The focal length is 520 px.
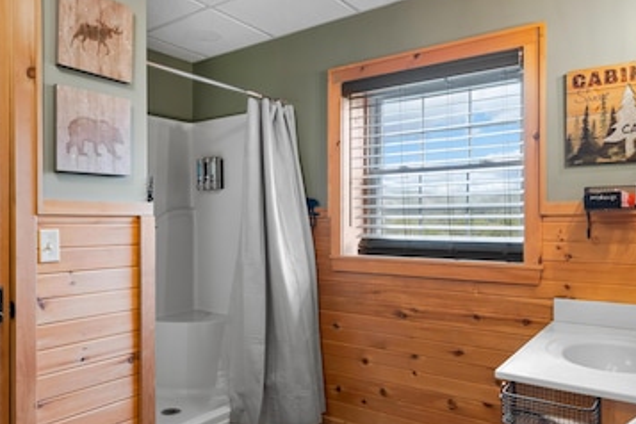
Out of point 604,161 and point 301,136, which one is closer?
point 604,161

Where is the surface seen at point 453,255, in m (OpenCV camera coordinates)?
(0.69, 0.23, 2.70)

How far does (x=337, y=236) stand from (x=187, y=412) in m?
1.31

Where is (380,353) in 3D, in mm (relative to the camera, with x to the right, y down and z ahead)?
(335, 785, 2827)

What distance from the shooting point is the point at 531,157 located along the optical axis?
2.43m

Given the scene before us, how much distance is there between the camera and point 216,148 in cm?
342

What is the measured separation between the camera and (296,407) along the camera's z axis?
2.78 metres

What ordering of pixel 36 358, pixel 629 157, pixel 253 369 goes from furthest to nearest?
pixel 253 369 → pixel 629 157 → pixel 36 358

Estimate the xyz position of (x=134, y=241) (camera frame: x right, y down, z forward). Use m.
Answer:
(-0.75, 0.12, 2.05)

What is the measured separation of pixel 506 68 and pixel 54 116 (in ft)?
6.55

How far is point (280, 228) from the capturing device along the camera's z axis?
112 inches

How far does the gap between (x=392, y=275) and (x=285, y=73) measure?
1407 mm

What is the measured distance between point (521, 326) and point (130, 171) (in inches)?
73.1

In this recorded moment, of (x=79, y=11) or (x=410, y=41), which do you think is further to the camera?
(x=410, y=41)

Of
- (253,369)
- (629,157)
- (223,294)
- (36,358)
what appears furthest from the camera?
(223,294)

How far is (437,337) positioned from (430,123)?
44.2 inches

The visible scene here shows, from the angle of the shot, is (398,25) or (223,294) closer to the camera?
(398,25)

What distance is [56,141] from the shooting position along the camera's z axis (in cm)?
178

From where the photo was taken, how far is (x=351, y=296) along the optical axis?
2.94 m

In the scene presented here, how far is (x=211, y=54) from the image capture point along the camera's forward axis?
11.6ft

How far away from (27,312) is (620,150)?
236 centimetres

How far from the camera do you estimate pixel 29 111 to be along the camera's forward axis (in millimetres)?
1705

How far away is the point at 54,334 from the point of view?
1.74 m
